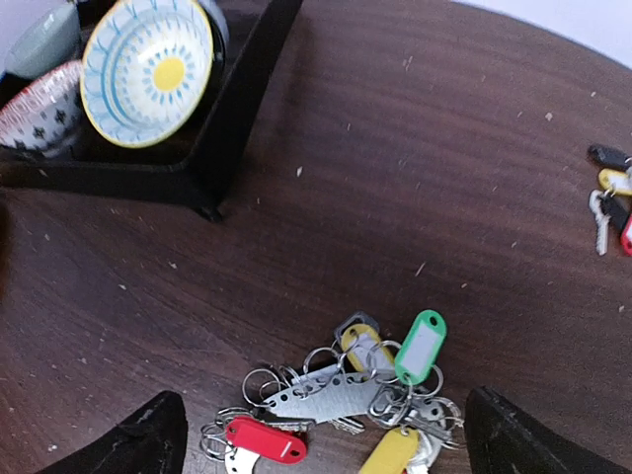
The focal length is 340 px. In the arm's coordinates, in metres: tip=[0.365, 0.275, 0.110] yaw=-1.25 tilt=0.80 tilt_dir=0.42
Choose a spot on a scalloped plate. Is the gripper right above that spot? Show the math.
Scalloped plate: at (148, 58)
Spot straight below the gripper: (342, 390)
Offset right in the picture ≈ -0.151 m
Offset up in the picture ≈ 0.247 m
Picture right, in the arm's axes = (cos(yaw), sin(yaw)) = (cos(-1.25), sin(-1.25)) = (0.315, -0.949)
Picture up, in the arm's axes = (-sin(yaw), cos(yaw)) = (0.949, 0.315)
Move = offset right × picture right + offset up × picture up = -0.151 × (0.315, -0.949) + 0.247 × (0.949, 0.315) = (0.187, 0.221) m
Goal = tip + move = (0.365, 0.275) + (0.187, 0.221) = (0.552, 0.496) m
Length of the move = √(0.187² + 0.221²) = 0.289 m
Lined up (within 0.02 m)? 0.289 ≥ 0.02, so no
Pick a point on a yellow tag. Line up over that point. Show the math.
Yellow tag: at (396, 449)
Spot straight below the gripper: (342, 390)
Offset right in the picture ≈ 0.030 m
Offset up in the picture ≈ -0.037 m
Picture right, in the arm's axes = (cos(yaw), sin(yaw)) = (cos(-1.25), sin(-1.25)) = (0.315, -0.949)
Picture up, in the arm's axes = (-sin(yaw), cos(yaw)) = (0.949, 0.315)
Move = offset right × picture right + offset up × picture up = 0.030 × (0.315, -0.949) + (-0.037) × (0.949, 0.315) = (-0.026, -0.040) m
Goal = tip + move = (0.365, 0.275) + (-0.026, -0.040) = (0.339, 0.235) m
Length of the move = √((-0.026)² + (-0.040)²) = 0.048 m
Already lined up (within 0.02 m)? 0.048 ≥ 0.02, so no
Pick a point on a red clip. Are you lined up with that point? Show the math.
Red clip: at (275, 444)
Spot straight below the gripper: (342, 390)
Offset right in the picture ≈ -0.039 m
Offset up in the picture ≈ -0.032 m
Picture right, in the arm's axes = (cos(yaw), sin(yaw)) = (cos(-1.25), sin(-1.25)) = (0.315, -0.949)
Picture up, in the arm's axes = (-sin(yaw), cos(yaw)) = (0.949, 0.315)
Move = offset right × picture right + offset up × picture up = -0.039 × (0.315, -0.949) + (-0.032) × (0.949, 0.315) = (-0.043, 0.027) m
Goal = tip + move = (0.365, 0.275) + (-0.043, 0.027) = (0.322, 0.302) m
Length of the move = √((-0.043)² + 0.027²) = 0.051 m
Lined up (within 0.02 m)? 0.051 ≥ 0.02, so no
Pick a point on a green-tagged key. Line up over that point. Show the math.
Green-tagged key: at (416, 357)
Spot straight below the gripper: (342, 390)
Offset right in the picture ≈ 0.042 m
Offset up in the picture ≈ 0.016 m
Picture right, in the arm's axes = (cos(yaw), sin(yaw)) = (cos(-1.25), sin(-1.25)) = (0.315, -0.949)
Picture up, in the arm's axes = (-sin(yaw), cos(yaw)) = (0.949, 0.315)
Move = offset right × picture right + offset up × picture up = 0.042 × (0.315, -0.949) + 0.016 × (0.949, 0.315) = (0.028, -0.035) m
Goal = tip + move = (0.365, 0.275) + (0.028, -0.035) = (0.393, 0.240) m
Length of the move = √(0.028² + (-0.035)²) = 0.045 m
Already lined up (within 0.02 m)? 0.045 ≥ 0.02, so no
